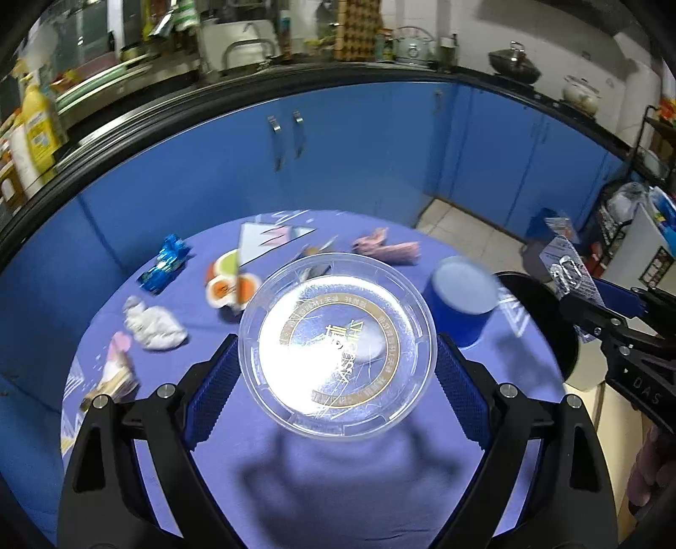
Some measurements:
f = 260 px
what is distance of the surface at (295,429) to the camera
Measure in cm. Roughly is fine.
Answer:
About 10 centimetres.
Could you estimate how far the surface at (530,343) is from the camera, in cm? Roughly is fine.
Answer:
Its depth is about 22 centimetres.
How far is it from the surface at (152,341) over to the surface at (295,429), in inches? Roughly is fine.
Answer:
8 inches or so.
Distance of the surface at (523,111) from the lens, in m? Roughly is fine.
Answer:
Its depth is about 0.79 metres.
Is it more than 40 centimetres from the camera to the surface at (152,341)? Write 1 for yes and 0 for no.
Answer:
0
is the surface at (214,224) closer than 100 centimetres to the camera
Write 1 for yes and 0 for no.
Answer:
1
